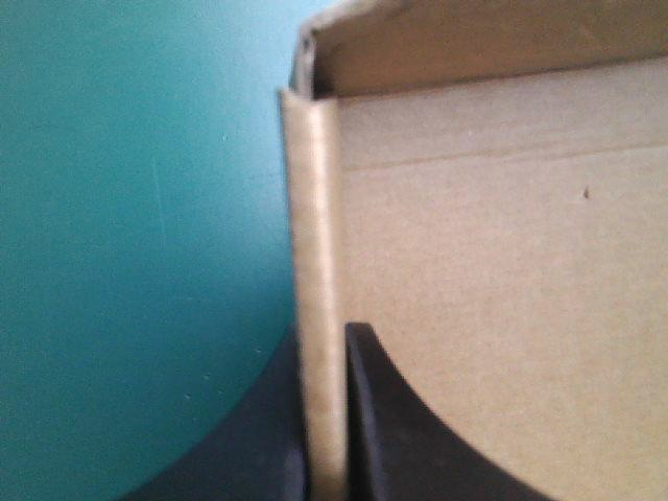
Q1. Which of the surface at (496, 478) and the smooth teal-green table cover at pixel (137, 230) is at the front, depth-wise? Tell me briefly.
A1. That would be the surface at (496, 478).

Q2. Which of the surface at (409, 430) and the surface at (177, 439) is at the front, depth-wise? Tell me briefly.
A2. That would be the surface at (409, 430).

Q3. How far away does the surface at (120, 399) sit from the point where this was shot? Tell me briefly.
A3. 0.274 m.

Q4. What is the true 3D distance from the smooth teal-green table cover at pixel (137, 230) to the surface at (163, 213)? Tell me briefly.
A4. Around 0.017 m.

